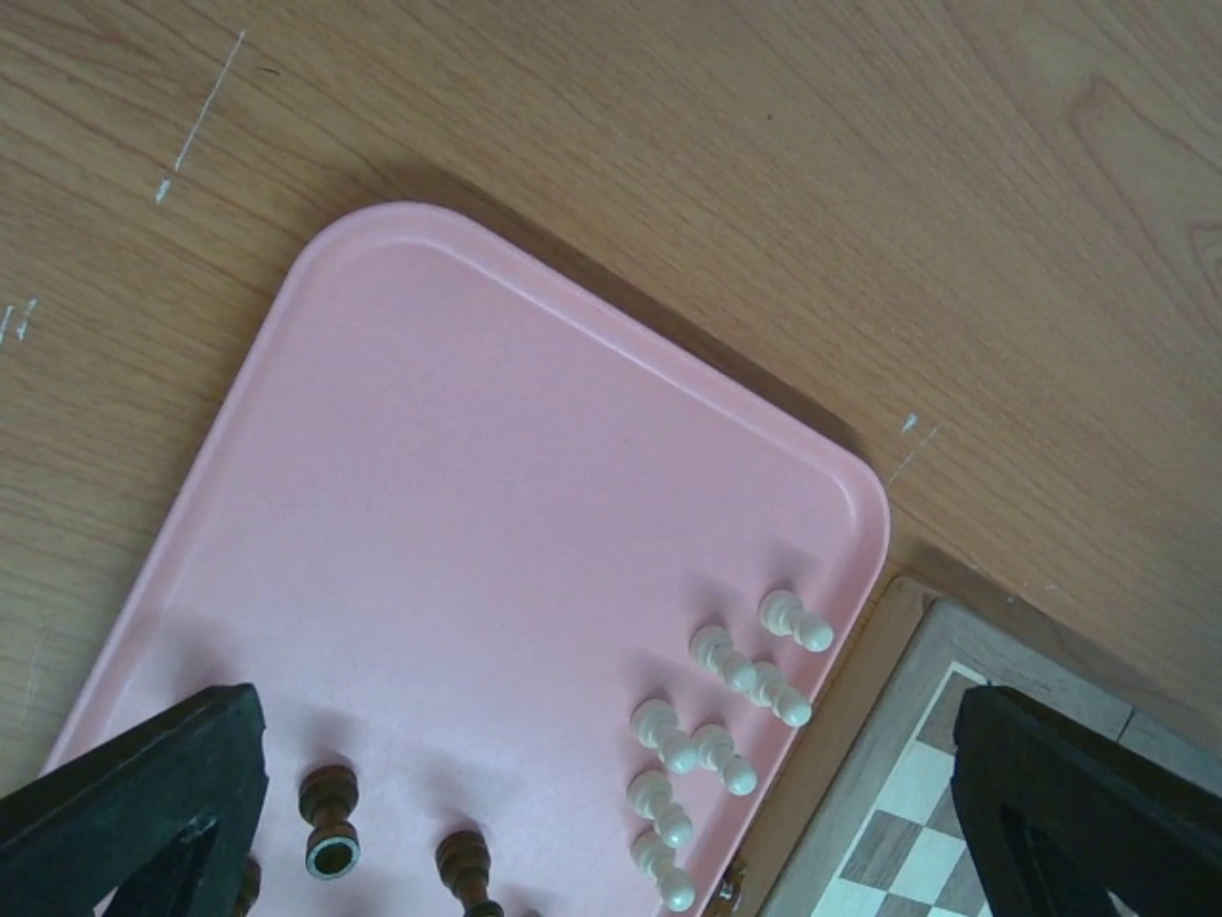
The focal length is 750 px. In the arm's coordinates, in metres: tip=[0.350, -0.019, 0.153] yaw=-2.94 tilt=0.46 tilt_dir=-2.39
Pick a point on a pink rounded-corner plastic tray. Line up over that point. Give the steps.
Pink rounded-corner plastic tray: pixel (468, 507)
Spot straight below the gripper: (428, 495)
Offset right in the picture ≈ 0.012 m
Offset up in the picture ≈ -0.005 m
Picture right, in the arm's axes = (cos(yaw), sin(yaw)) = (cos(-2.94), sin(-2.94)) = (-0.980, -0.200)
Picture up, in the arm's axes = (-sin(yaw), cos(yaw)) = (0.200, -0.980)
Move = offset right × picture right + offset up × picture up = 0.012 × (-0.980, -0.200) + (-0.005) × (0.200, -0.980) = (-0.013, 0.002) m
New position = tip + move = (0.350, -0.019) + (-0.013, 0.002) = (0.337, -0.017) m
Distance to move = √((-0.013)² + 0.002²) = 0.013 m
Lined up before moving (within 0.02 m)? 0.013 < 0.02, so yes
